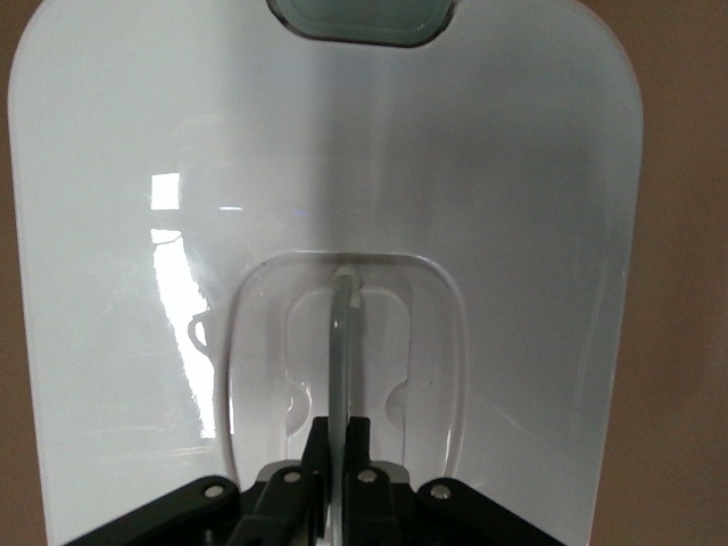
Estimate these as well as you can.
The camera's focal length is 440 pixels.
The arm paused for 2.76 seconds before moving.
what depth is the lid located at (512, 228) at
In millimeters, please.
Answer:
240 mm
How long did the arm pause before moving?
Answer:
2.76 seconds
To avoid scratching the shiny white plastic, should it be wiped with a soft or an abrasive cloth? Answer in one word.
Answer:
Soft
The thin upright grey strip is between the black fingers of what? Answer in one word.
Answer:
Gripper
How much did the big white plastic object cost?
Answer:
Can't tell from the photo
